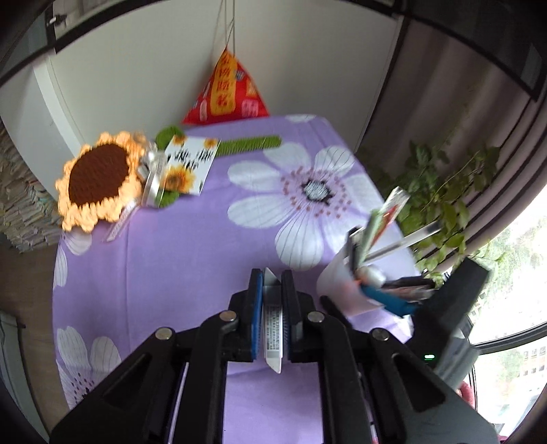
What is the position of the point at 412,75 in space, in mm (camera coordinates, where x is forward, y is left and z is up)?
(475, -481, 518)

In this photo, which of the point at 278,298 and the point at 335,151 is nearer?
the point at 278,298

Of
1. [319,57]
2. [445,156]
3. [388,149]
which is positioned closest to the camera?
[445,156]

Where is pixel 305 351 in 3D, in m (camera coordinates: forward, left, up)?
(0.067, -0.011, -0.048)

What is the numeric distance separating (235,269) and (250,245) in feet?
0.119

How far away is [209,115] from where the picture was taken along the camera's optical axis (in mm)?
412

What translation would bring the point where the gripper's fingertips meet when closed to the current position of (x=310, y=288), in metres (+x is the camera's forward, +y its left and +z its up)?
(0.102, -0.041, -0.041)

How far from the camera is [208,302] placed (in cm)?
21.6

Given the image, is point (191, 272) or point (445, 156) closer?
point (191, 272)

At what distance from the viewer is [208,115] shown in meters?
0.414

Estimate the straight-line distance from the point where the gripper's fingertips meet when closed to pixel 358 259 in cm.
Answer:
7.5

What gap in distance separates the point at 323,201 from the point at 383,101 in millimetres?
682

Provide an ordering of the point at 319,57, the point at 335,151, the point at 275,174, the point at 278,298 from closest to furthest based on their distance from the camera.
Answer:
the point at 278,298 < the point at 275,174 < the point at 335,151 < the point at 319,57

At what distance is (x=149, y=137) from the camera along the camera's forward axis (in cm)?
52.2

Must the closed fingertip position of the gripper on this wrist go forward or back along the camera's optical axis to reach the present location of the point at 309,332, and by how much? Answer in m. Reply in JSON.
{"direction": "back", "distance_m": 0.055}

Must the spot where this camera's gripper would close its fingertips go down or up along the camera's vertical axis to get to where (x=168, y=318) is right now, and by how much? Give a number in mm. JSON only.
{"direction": "down", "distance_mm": 74}

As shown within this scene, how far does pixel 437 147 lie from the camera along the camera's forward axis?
1.279 feet

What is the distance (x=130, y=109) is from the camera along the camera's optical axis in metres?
0.419

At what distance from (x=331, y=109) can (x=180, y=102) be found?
0.499 metres

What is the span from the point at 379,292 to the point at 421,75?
2.465 ft

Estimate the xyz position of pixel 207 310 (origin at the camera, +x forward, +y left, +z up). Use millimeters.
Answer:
(211, 76, -97)

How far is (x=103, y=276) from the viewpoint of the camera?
0.212 metres

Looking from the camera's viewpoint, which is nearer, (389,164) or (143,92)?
(143,92)

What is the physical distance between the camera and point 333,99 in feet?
1.988

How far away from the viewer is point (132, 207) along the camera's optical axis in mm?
247

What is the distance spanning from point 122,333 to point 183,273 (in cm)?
11.9

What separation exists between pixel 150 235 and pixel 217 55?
0.463 meters
